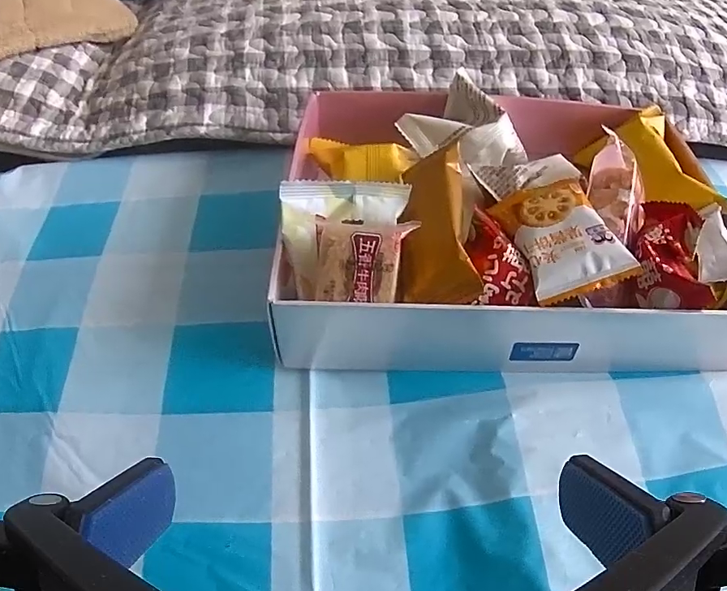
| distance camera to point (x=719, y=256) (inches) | 11 |
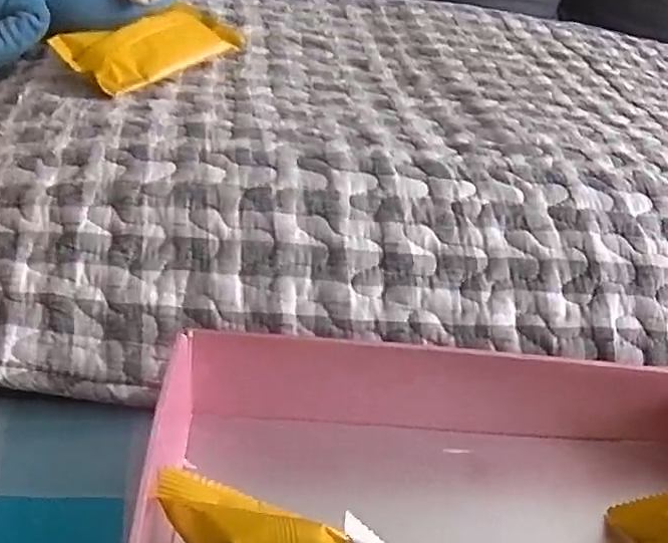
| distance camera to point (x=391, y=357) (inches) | 12 |
